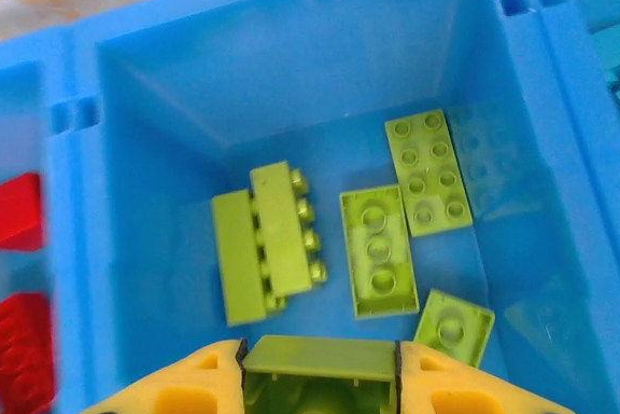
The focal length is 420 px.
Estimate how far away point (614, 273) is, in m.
0.107
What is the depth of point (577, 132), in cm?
11.5
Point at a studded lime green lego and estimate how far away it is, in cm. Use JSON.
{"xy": [434, 194], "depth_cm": 21.8}
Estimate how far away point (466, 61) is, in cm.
17.0
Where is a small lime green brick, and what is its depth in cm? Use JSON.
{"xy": [377, 237], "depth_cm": 21.7}
